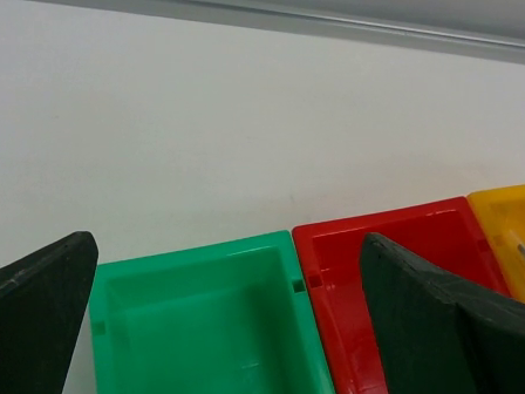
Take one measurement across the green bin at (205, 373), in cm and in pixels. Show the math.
Actual size ≈ 11.6 cm
Edge pixels: (95, 367), (322, 348)
Size in the image = sqrt((322 - 95)^2 + (367 - 348)^2) = 228 px
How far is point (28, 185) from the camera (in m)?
0.356
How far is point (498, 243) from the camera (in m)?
0.275
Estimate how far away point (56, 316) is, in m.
0.120
